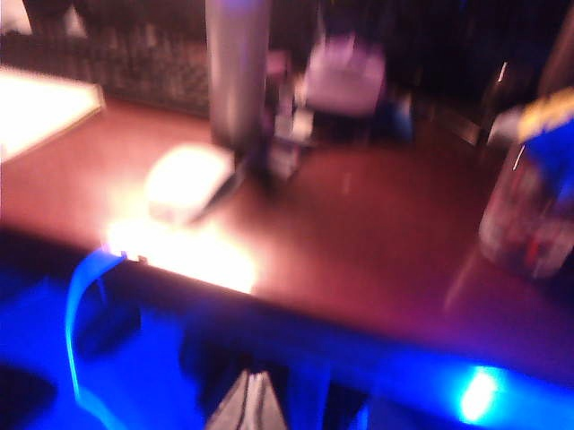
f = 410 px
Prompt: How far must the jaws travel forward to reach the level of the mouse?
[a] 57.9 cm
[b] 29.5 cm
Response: b

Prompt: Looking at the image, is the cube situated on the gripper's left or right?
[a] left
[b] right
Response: b

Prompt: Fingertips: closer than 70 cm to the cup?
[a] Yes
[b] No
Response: a

